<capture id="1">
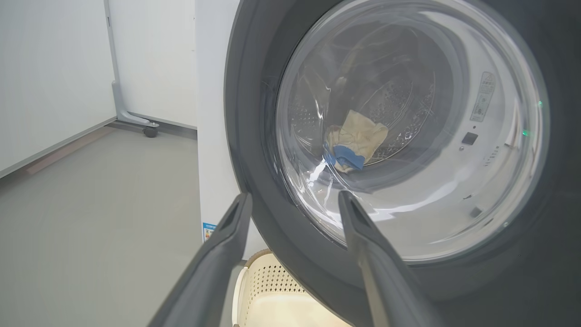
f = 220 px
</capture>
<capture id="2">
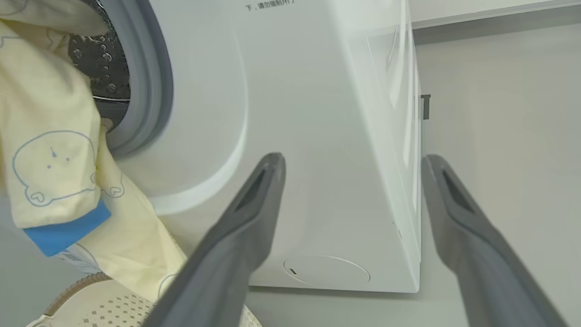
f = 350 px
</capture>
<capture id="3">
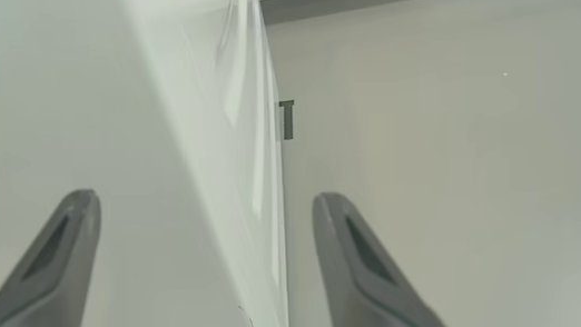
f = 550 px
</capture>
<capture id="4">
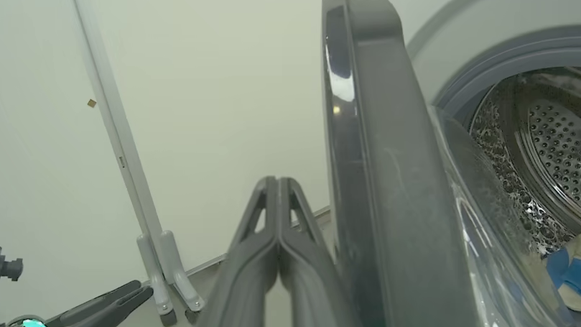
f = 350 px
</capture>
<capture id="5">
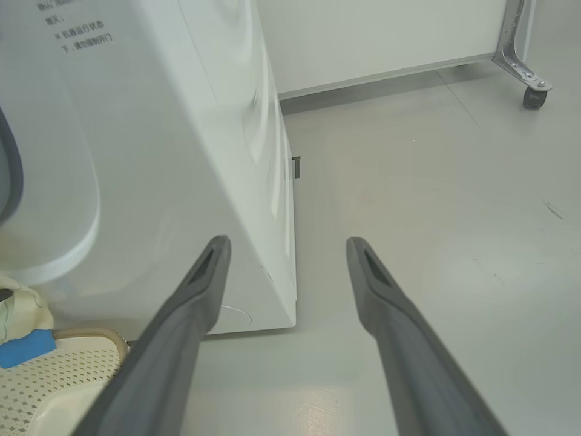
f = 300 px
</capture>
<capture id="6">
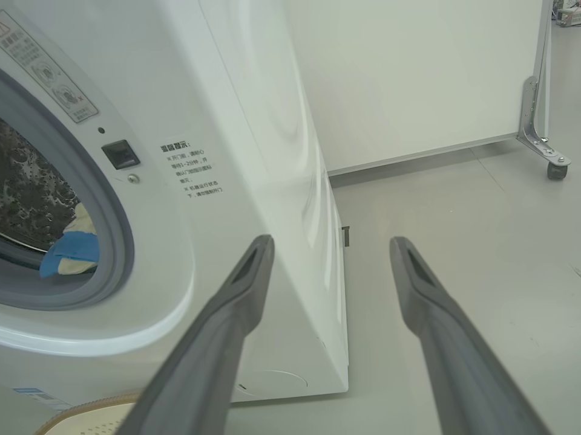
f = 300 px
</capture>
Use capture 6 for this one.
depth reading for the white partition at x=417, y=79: 27.2 in
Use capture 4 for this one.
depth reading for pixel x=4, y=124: 29.6 in
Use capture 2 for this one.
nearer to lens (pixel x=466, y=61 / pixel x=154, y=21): pixel x=154, y=21
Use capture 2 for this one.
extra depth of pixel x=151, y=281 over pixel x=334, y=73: 7.2 in
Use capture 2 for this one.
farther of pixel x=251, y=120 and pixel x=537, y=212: pixel x=537, y=212
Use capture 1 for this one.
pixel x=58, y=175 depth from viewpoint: 24.0 in
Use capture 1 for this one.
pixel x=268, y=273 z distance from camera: 17.8 in
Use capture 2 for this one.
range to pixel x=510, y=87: 24.5 in
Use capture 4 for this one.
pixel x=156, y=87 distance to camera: 34.8 in
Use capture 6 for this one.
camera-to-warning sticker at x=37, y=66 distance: 7.8 in
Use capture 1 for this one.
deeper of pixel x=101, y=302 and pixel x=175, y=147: pixel x=175, y=147
